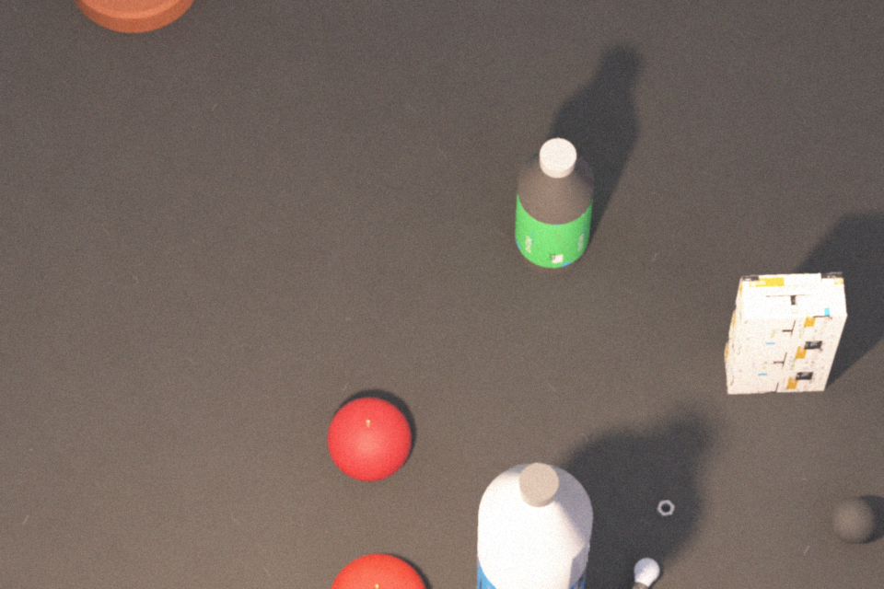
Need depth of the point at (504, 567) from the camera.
Around 2.37 m.
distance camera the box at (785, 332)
Around 2.53 m.
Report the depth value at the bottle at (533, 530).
Around 2.32 m.
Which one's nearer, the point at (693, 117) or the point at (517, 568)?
The point at (517, 568).
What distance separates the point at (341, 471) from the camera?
Around 2.63 m.
